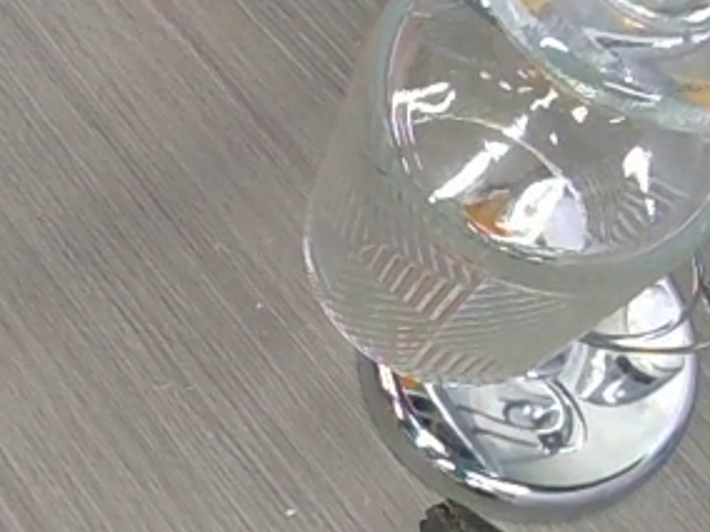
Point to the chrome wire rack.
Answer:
(508, 450)

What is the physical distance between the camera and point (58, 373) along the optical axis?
46.4 centimetres

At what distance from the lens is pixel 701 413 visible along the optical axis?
1.627 feet

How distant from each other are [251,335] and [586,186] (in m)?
0.316

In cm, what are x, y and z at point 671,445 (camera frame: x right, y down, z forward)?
(13.3, 7.8, 47.3)

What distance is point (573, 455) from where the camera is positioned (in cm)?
45.8

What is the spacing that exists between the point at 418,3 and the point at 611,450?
1.036 ft

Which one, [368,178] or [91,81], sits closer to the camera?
[368,178]

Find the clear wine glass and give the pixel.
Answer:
(521, 223)

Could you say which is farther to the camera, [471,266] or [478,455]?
[478,455]

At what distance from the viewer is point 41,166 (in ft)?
1.650

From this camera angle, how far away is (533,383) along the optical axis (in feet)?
1.533

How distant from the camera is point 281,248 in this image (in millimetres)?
502

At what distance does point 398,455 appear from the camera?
466 mm

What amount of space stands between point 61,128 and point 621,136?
0.381 meters

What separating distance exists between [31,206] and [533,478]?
255mm

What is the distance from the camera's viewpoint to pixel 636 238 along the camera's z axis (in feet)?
0.602

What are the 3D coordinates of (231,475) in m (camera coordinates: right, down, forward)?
(-0.053, 0.090, 0.456)

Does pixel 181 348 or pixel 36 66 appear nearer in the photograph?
pixel 181 348
